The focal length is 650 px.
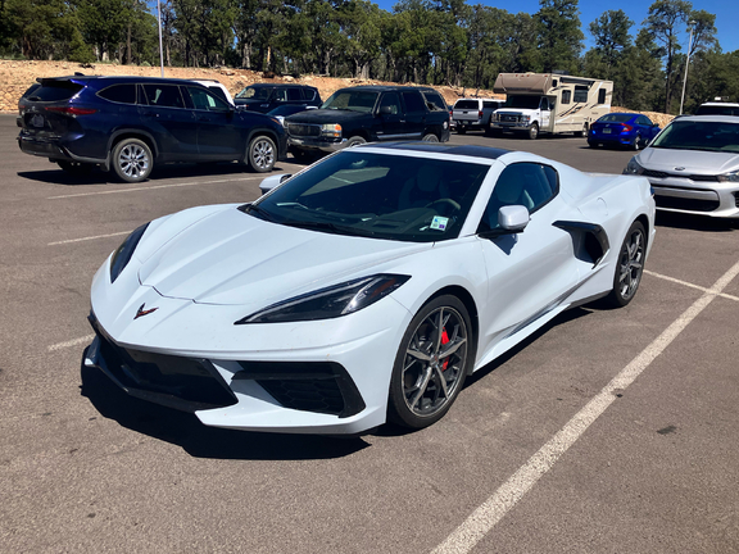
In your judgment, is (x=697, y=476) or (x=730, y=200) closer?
(x=697, y=476)

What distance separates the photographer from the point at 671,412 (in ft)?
12.6

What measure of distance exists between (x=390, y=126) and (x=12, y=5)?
160 ft

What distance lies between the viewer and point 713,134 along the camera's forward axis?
10.4 meters

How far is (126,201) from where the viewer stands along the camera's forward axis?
32.7ft

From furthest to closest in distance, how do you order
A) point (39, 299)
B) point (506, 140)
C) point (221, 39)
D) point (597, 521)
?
point (221, 39)
point (506, 140)
point (39, 299)
point (597, 521)

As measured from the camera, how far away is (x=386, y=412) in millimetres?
3224

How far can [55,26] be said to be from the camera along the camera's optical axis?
176 feet

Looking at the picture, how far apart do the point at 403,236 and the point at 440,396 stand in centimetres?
93

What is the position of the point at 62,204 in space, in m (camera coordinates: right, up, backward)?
(-4.47, 1.06, -9.54)

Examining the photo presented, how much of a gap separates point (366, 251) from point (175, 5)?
242 feet

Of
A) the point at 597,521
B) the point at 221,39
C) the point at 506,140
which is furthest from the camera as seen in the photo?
the point at 221,39

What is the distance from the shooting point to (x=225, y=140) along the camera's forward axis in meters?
12.8

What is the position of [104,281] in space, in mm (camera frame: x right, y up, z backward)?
(-1522, -26, -3762)

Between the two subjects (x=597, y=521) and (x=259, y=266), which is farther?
(x=259, y=266)

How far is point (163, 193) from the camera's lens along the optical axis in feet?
35.5

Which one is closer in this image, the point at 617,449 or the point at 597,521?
the point at 597,521

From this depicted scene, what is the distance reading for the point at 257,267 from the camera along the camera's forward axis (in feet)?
11.2

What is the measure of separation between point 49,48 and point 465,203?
6467 cm

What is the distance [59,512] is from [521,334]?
2.83 meters

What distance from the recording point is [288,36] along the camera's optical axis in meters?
65.1

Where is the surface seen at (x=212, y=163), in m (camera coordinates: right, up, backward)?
(-3.34, 2.41, -13.90)

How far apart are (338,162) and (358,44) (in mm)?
73071
